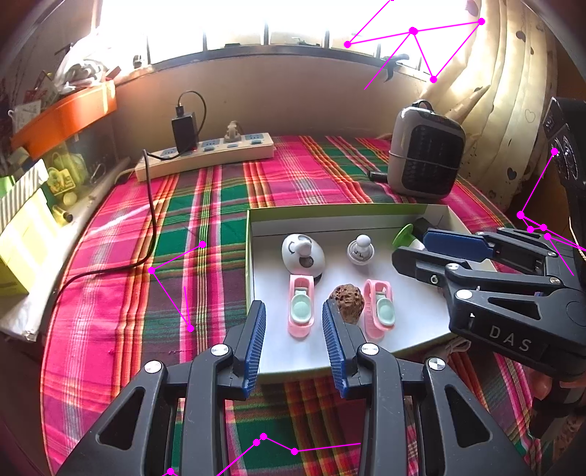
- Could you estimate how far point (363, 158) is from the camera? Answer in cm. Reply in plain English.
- It's roughly 39.0 cm from the lens.
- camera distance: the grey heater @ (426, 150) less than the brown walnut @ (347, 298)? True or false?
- False
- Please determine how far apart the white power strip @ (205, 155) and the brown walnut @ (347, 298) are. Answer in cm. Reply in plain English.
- I get 31.7 cm.
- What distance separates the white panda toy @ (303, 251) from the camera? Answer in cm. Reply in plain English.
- About 18.4 cm.
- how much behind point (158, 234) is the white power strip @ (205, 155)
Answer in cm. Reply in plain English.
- Something like 10.3 cm.
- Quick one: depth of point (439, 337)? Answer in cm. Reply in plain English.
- Somewhere near 11.7 cm.
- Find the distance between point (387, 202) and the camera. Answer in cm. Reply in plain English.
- 28.2 cm, roughly.
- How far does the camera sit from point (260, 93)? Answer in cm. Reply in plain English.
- Roughly 41.4 cm.
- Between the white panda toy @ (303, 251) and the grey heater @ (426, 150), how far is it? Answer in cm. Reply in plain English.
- Best guess: 22.2 cm.
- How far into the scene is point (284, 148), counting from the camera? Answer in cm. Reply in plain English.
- Maybe 40.1 cm.
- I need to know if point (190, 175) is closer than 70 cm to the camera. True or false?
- True
